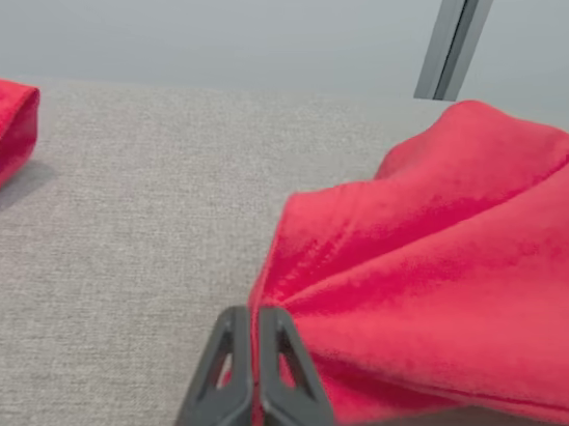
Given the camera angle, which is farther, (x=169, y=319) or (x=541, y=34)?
(x=541, y=34)

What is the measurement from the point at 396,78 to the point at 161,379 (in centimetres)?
62.0

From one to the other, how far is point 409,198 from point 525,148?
0.077 meters

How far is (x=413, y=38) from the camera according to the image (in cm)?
67.7

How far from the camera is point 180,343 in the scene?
0.559 feet

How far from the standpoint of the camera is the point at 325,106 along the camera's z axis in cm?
36.9

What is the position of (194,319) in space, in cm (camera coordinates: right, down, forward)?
(-3.3, 3.9, 18.0)

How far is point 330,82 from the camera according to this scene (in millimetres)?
694

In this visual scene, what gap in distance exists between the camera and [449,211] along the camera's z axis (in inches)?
7.38

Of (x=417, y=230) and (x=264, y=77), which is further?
(x=264, y=77)

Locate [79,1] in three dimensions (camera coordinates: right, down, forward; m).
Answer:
(-0.236, -0.242, 0.607)

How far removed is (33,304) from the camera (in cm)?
17.7

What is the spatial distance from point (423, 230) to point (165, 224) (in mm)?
110

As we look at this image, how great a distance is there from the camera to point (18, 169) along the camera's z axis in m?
0.235

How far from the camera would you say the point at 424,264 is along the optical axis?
0.540 feet

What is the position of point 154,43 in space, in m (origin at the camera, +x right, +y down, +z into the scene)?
(-0.159, -0.205, 0.643)

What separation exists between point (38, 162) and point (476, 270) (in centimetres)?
21.2

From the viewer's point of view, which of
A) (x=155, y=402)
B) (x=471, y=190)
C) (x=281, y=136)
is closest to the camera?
(x=155, y=402)

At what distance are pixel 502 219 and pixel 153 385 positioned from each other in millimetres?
133

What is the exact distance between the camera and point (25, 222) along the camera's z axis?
21.4 cm

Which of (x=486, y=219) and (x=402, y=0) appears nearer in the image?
(x=486, y=219)

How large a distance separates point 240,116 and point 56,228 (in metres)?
0.155

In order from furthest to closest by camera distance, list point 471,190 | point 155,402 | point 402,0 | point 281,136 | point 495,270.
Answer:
point 402,0 → point 281,136 → point 471,190 → point 495,270 → point 155,402
